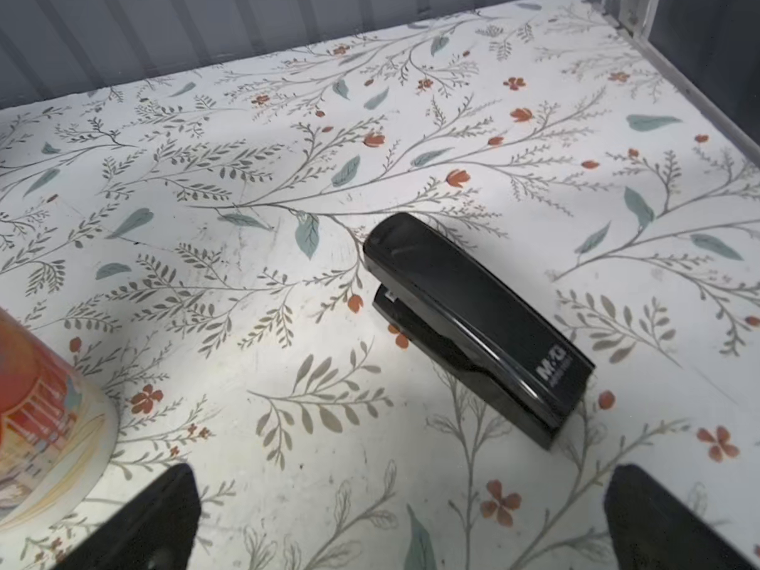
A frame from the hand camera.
Lengthwise, the black stapler at (442, 297) comes in at around 101 mm.
